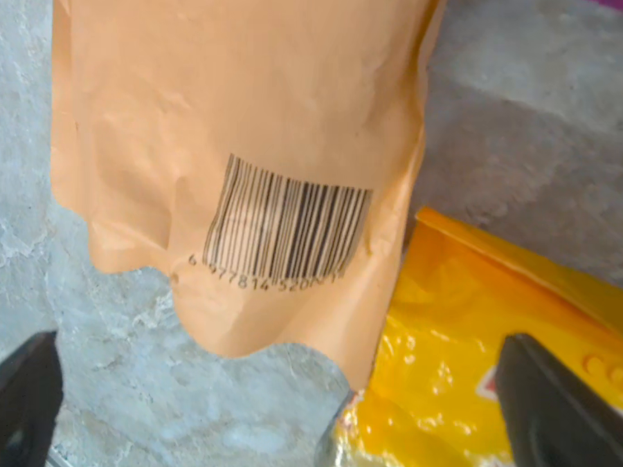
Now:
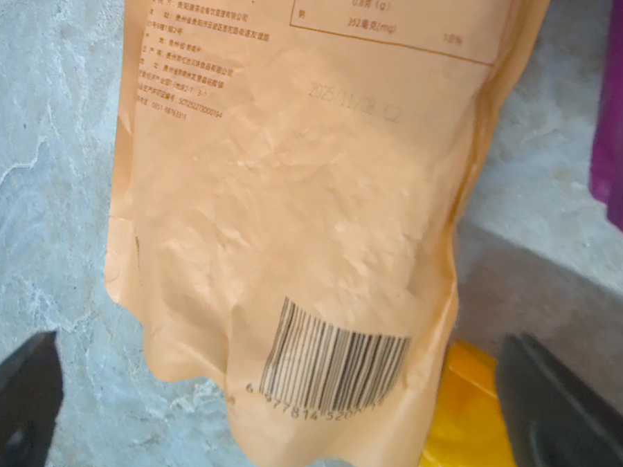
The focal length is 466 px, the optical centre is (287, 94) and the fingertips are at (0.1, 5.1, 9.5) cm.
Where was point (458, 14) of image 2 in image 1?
out of view
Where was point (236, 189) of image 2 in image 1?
[177, 46]
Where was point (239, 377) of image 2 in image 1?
[182, 250]
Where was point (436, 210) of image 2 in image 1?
[399, 30]
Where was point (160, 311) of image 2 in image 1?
[97, 190]
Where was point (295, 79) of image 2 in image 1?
out of view
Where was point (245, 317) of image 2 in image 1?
[189, 188]
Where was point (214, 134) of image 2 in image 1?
out of view
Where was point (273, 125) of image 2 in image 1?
out of view
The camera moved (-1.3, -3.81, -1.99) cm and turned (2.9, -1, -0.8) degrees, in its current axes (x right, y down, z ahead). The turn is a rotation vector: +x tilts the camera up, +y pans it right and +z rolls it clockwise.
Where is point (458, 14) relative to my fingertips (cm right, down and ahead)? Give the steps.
In image 1: out of view, so can't triangulate
Depth ≈ 12.3 cm
Right of the camera = (x - centre x) * depth / focal length = (458 - 287) * 12.3 / 466 = 4.5 cm
Down from the camera = (y - centre y) * depth / focal length = (14 - 94) * 12.3 / 466 = -2.1 cm
Offset = (right, down, depth) - fingertips = (4.5, -2.1, 12.3) - (0.1, 5.1, 9.5) = (4.4, -7.2, 2.8) cm
Between the fingers? no
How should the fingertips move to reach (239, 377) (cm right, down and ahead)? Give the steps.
In image 1: (182, 250)
Lens distortion: small, but non-square pixels can throw off triangulation
Depth ≈ 15.2 cm
Right of the camera ≈ -1.6 cm
Down from the camera ≈ 8.6 cm
Offset = (right, down, depth) - fingertips = (-1.6, 8.6, 15.2) - (0.1, 5.1, 9.5) = (-1.7, 3.5, 5.7) cm
Between the fingers? no
